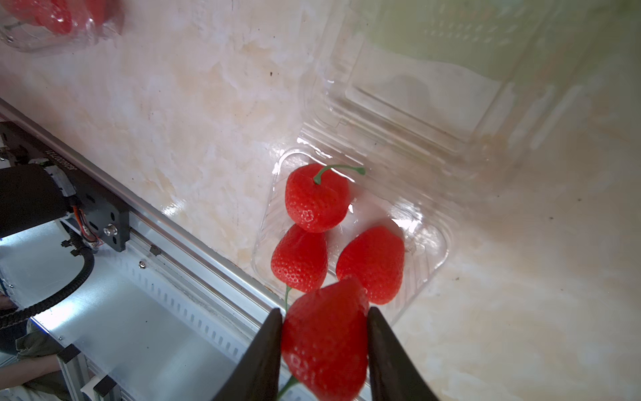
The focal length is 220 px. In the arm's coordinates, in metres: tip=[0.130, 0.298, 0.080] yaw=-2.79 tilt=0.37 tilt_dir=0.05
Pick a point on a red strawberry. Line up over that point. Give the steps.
Red strawberry: at (326, 343)
Where the gripper would land: (321, 324)
Offset right in the image: about 0.008 m
Offset up in the image: about 0.010 m (measured in the arm's xy plane; from this camera angle, the point appears below the landing spot)
Image right, in the arm's axes = (cos(yaw), sin(yaw)) = (cos(-2.79), sin(-2.79)) = (-0.939, -0.344)
Image up, in the arm's axes = (-sin(yaw), cos(yaw)) = (0.344, -0.939)
Move = offset right * image right + offset up * image up = 0.008 * (-0.939, -0.344) + 0.010 * (0.344, -0.939) = (-0.004, -0.012) m
New position = tip + move = (0.130, 0.298) + (-0.004, -0.012) = (0.126, 0.286) m
Distance to move = sqrt((-0.004)^2 + (-0.012)^2) = 0.013 m
Already lined up (within 0.02 m)? 0.013 < 0.02, so yes
